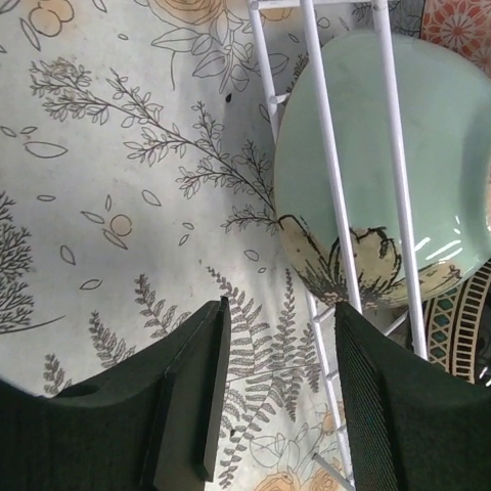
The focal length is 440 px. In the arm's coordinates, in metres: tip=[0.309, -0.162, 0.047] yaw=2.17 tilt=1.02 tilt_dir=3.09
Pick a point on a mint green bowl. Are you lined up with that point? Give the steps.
Mint green bowl: at (450, 96)
Spot straight below the gripper: (214, 288)
Gap right in the image ≈ 0.044 m
Gap up in the image ≈ 0.069 m
Image right, in the arm's axes = (cos(yaw), sin(yaw)) = (cos(2.17), sin(2.17)) = (-0.564, 0.826)
Image up, in the arm's axes = (-sin(yaw), cos(yaw)) = (-0.826, -0.564)
Move = gap right × image right + gap up × image up = 0.044 × (-0.564, 0.826) + 0.069 × (-0.826, -0.564) = (-0.082, -0.003) m
Target = tip + move = (0.309, -0.162) + (-0.082, -0.003) = (0.227, -0.165) m
Distance to move = √((-0.082)² + (-0.003)²) = 0.082 m
Lined up (within 0.02 m)? 0.082 ≥ 0.02, so no
